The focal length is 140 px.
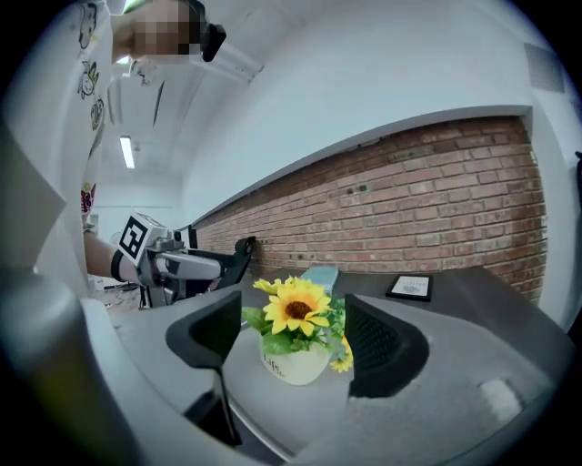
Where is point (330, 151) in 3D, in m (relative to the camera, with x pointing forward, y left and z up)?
(0.660, -0.209, 0.406)

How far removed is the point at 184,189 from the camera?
292.3 centimetres

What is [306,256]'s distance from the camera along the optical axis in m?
0.888

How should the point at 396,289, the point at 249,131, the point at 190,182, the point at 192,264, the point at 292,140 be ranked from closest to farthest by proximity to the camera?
the point at 192,264, the point at 396,289, the point at 292,140, the point at 249,131, the point at 190,182

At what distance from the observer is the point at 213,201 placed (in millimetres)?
1554

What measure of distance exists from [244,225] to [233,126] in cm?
108.1

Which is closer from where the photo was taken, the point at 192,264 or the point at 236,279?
the point at 192,264

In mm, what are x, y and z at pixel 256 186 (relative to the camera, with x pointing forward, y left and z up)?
(1060, 271, 338)

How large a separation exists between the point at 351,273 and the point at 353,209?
34.0 centimetres

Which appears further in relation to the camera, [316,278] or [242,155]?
[242,155]

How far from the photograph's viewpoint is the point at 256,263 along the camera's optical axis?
1.231m

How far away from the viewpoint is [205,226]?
2.188 meters

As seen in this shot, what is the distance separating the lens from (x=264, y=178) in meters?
0.933

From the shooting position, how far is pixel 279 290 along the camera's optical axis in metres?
0.193

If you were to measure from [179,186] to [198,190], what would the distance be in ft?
6.804

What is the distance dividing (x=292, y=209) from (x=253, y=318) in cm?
80.5

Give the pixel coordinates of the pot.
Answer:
(296, 366)

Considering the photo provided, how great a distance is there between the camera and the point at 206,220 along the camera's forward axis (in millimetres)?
2108
